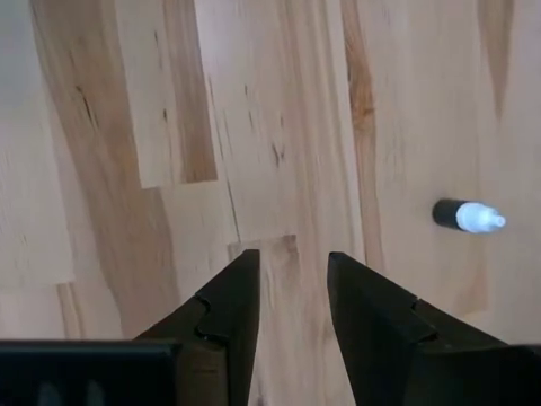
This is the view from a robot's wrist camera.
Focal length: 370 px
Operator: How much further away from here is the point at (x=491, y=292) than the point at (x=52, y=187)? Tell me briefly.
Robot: The point at (x=491, y=292) sits 0.054 m further back.
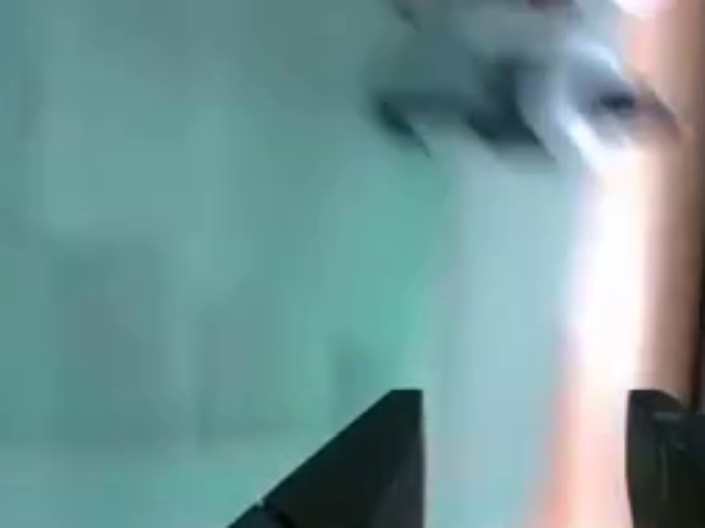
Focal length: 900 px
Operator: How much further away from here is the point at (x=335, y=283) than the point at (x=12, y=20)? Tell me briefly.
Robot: The point at (x=335, y=283) sits 0.063 m further back.
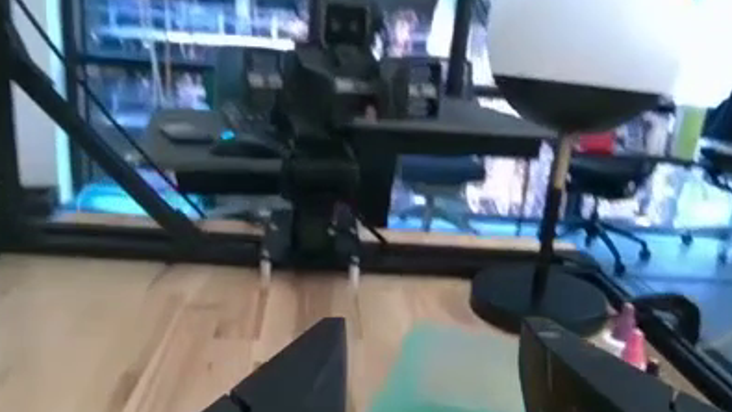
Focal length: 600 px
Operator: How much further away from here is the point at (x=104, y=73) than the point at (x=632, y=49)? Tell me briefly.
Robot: The point at (x=104, y=73) sits 2.916 m further back.
